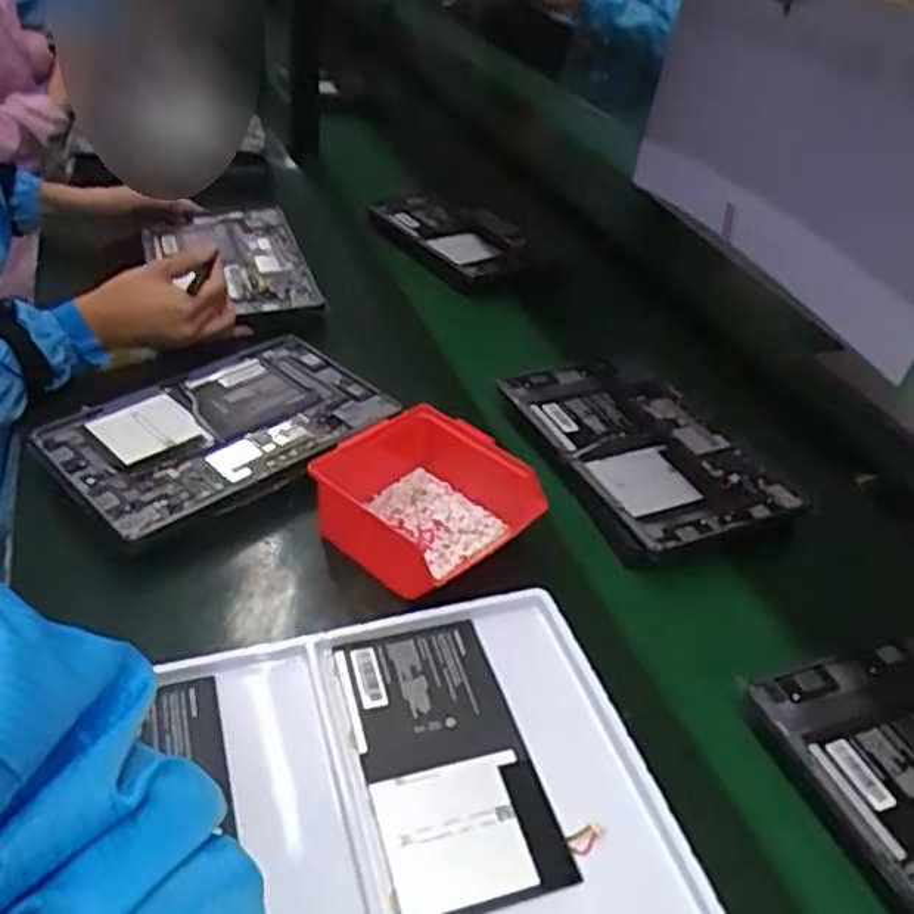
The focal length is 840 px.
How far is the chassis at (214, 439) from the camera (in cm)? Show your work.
Edges: (69, 493), (362, 379)
Physical span ≈ 26.2 cm
Apparent span = √((362 − 69)² + (493 − 379)²) = 314 px
Depth = focal length × physical span / apparent span = 840 × 26.2 / 314 = 70.1 cm
